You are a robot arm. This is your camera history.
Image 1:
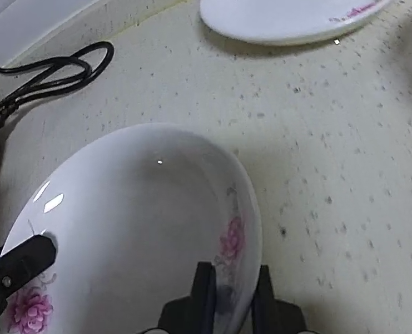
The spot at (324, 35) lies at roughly seven inches from the camera.
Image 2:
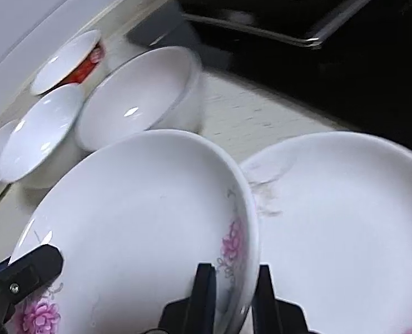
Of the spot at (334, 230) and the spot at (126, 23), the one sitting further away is the spot at (126, 23).
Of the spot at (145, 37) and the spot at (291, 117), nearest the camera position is the spot at (291, 117).
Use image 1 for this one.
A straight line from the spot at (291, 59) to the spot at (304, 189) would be three inches long.
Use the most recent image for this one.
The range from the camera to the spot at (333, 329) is six inches.
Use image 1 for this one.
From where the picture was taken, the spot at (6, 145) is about eleven inches away.
